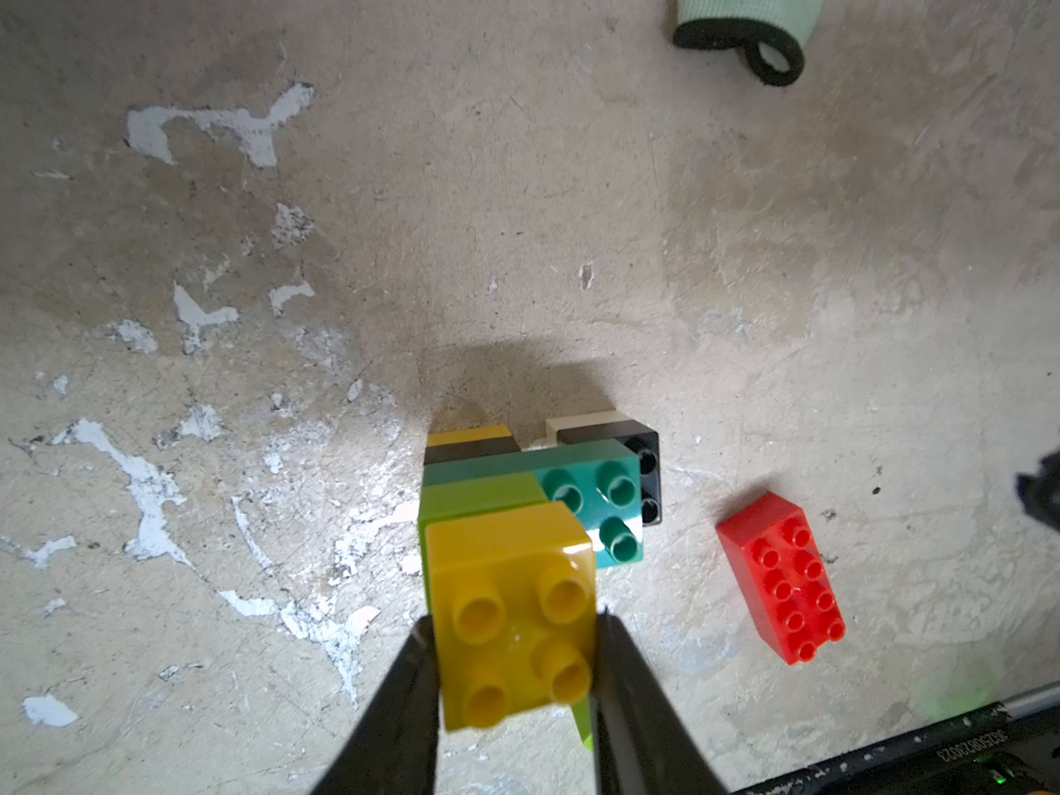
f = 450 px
Work out how far the yellow brick @ column 511, row 561 is from the camera's viewpoint. Answer in meters. Use a full sentence.
Answer: Measured from the camera, the yellow brick @ column 511, row 561 is 0.082 m away.
How wide does the hand have to open to take the yellow brick @ column 511, row 561 (meters)? Use a full sentence.
Answer: In reality, the yellow brick @ column 511, row 561 is 0.030 m wide.
